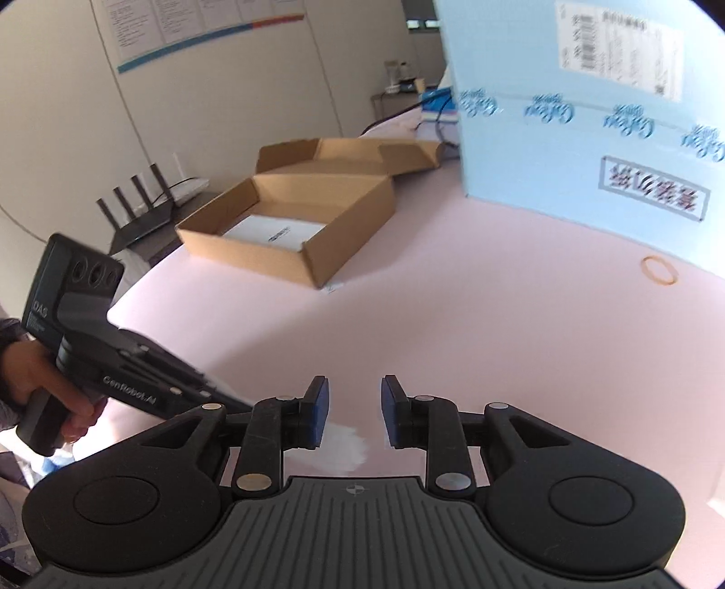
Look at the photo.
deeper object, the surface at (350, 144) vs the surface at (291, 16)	The surface at (291, 16).
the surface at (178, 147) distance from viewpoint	1.275 m.
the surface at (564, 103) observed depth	0.243 m.
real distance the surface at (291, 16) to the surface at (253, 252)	1.943 m.
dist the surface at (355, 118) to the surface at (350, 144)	1.796 m.
